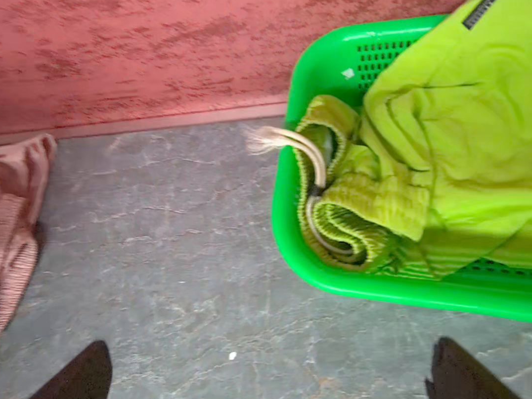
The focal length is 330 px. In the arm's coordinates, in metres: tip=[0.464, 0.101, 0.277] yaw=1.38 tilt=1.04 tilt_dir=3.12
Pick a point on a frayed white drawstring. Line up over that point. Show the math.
Frayed white drawstring: at (266, 138)
Spot straight below the gripper: (339, 382)
Gap right in the image ≈ -0.035 m
Gap up in the image ≈ 0.184 m
Image right, in the arm's axes = (cos(yaw), sin(yaw)) = (cos(1.38), sin(1.38)) = (0.190, 0.982)
Image up, in the arm's axes = (-sin(yaw), cos(yaw)) = (-0.982, 0.190)
Move = gap right * image right + gap up * image up = -0.035 * (0.190, 0.982) + 0.184 * (-0.982, 0.190) = (-0.187, 0.001) m
New position = tip + move = (0.464, 0.101) + (-0.187, 0.001) = (0.277, 0.102) m
Length of the move = sqrt((-0.187)^2 + 0.001^2) = 0.187 m
Already lined up (within 0.02 m)? 0.187 >= 0.02, so no
